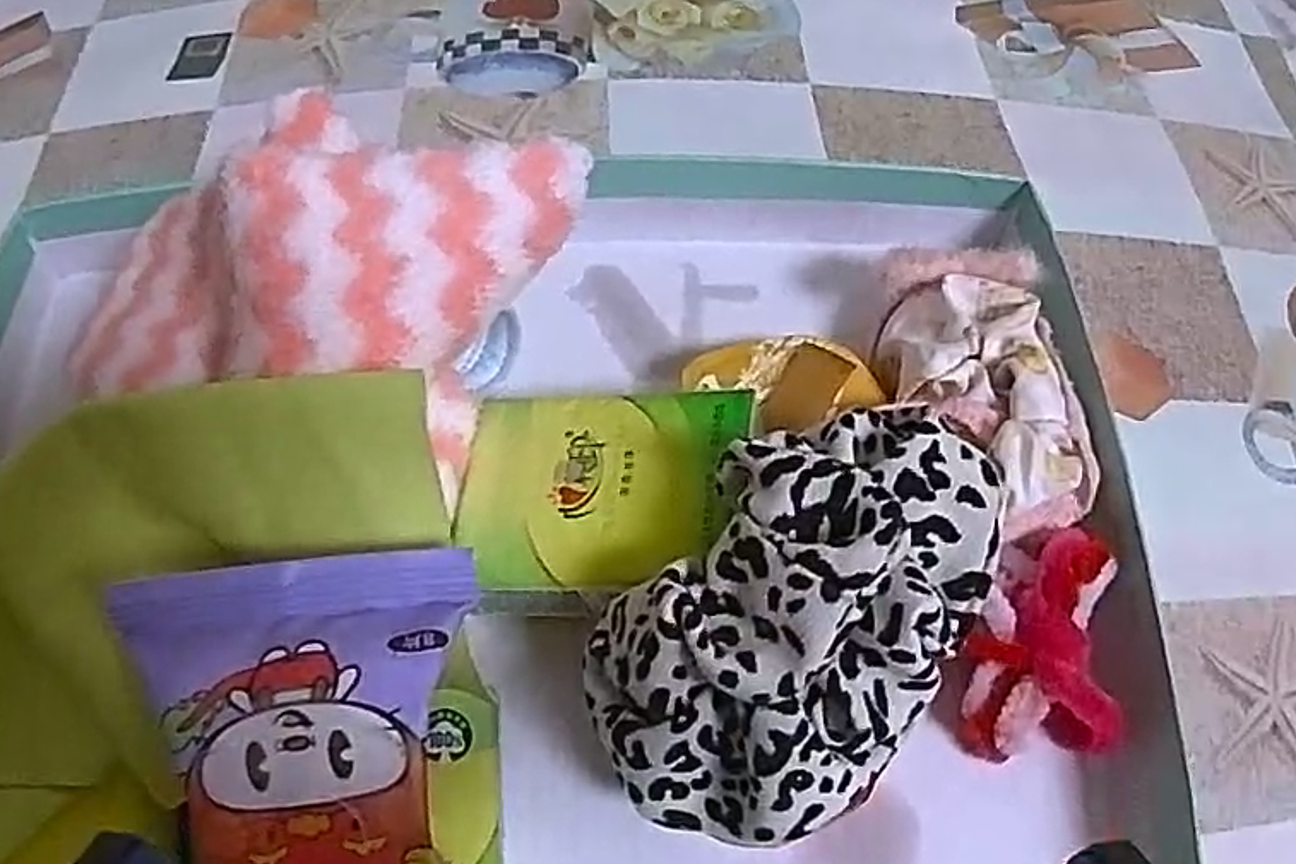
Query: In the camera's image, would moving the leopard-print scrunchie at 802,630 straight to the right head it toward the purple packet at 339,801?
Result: No
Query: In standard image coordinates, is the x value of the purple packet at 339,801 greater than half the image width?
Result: No
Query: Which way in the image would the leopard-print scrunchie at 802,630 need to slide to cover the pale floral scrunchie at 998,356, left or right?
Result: Right
